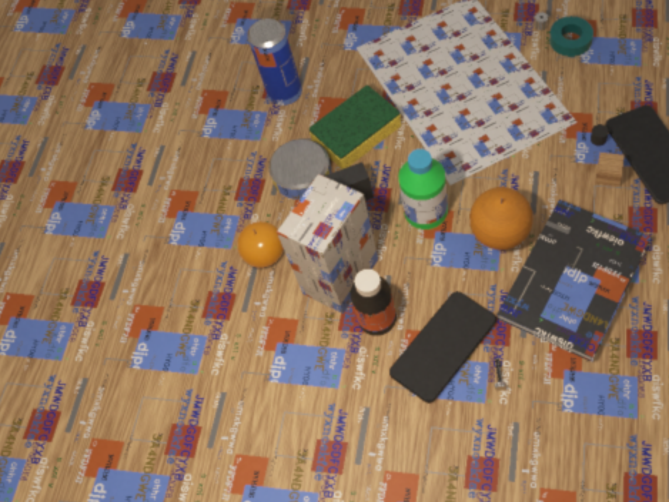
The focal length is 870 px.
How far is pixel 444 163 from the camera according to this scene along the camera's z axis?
1.224 m

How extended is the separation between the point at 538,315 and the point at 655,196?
24.4cm

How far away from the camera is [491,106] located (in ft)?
4.135

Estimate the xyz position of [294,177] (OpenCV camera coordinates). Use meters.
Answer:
(-0.054, -0.101, 1.207)

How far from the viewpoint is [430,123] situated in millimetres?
1262

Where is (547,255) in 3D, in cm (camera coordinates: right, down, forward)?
(27.7, 0.7, 111.3)

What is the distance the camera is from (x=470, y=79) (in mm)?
1291

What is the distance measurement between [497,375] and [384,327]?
0.153 m

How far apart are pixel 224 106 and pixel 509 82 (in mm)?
430

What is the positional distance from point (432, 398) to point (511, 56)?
558mm

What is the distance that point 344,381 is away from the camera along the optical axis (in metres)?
1.088

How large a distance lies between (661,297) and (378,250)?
375 millimetres

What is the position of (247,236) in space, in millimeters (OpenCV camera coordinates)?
(-112, -19, 1148)

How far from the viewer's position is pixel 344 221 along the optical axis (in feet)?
3.310

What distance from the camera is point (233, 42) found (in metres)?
1.396

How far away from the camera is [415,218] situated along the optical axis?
1157 mm

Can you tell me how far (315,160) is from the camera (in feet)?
3.990
